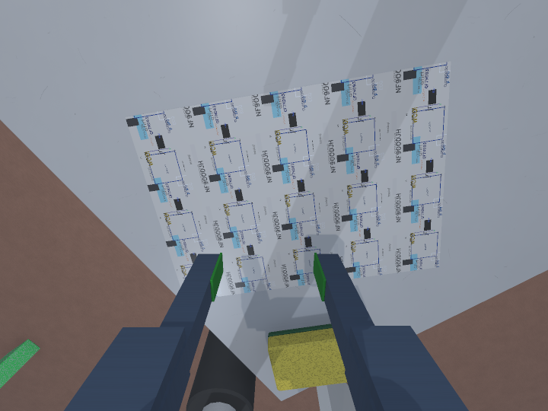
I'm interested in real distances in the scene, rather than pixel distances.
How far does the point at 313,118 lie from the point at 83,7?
0.213 m

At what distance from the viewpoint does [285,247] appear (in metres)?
0.287

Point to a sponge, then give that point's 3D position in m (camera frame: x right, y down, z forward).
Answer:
(305,358), at (0.037, 0.179, 0.305)

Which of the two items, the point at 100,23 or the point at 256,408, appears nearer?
the point at 100,23

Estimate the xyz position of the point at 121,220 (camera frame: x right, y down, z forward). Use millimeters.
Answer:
(-162, 16, 276)

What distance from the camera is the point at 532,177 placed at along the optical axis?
26.2 cm

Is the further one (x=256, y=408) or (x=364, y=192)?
(x=256, y=408)

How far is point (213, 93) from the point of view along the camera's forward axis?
236 mm

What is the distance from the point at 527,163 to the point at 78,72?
17.00 inches

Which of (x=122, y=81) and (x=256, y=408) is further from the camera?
(x=256, y=408)

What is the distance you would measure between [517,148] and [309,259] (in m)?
0.232

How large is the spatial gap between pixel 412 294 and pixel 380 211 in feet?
0.384

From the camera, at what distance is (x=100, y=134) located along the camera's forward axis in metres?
0.247

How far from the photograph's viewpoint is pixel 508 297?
50.58 inches

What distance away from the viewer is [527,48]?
0.224 meters

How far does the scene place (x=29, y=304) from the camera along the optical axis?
1.294 metres

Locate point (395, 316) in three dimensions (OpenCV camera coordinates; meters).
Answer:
(0.148, 0.135, 0.318)

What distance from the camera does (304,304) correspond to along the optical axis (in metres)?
0.312
